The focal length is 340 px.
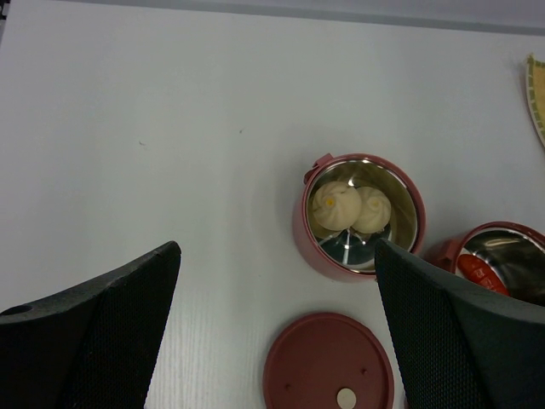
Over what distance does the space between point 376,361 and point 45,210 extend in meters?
0.43

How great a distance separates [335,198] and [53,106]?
38.4cm

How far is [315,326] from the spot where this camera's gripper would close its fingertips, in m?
0.27

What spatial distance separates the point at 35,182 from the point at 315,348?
0.39 m

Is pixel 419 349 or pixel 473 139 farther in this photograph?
pixel 473 139

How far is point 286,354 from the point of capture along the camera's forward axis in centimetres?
37.1

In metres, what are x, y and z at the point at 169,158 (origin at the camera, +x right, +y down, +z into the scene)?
(-0.138, -0.060, 0.430)

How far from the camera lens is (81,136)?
425 millimetres

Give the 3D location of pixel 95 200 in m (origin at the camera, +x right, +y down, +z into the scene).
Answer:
(-0.220, -0.006, 0.403)

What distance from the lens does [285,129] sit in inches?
18.20

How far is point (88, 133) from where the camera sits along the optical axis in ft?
1.40

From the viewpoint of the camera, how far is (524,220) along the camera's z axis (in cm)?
46.5

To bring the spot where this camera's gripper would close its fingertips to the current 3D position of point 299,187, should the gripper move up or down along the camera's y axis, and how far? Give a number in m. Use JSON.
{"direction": "up", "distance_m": 0.043}

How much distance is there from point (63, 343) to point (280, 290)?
339 mm

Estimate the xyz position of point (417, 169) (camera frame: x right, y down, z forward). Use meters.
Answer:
(0.198, -0.050, 0.469)

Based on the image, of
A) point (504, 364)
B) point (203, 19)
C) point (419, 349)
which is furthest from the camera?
point (203, 19)

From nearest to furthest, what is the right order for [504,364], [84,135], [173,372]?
[504,364] → [173,372] → [84,135]

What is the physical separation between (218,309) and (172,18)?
427 mm

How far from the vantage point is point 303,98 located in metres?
0.48

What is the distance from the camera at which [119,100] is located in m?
0.45

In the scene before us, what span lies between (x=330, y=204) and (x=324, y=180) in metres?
0.03

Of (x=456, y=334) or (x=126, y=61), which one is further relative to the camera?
(x=126, y=61)

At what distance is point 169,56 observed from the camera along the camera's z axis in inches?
18.76

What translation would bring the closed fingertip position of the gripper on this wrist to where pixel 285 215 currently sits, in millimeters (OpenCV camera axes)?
(13, -6, 277)

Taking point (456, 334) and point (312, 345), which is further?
point (312, 345)

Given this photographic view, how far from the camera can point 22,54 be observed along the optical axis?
450 millimetres

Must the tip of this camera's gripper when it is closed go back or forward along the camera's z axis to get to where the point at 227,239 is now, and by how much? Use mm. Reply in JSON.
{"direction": "forward", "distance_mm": 259}
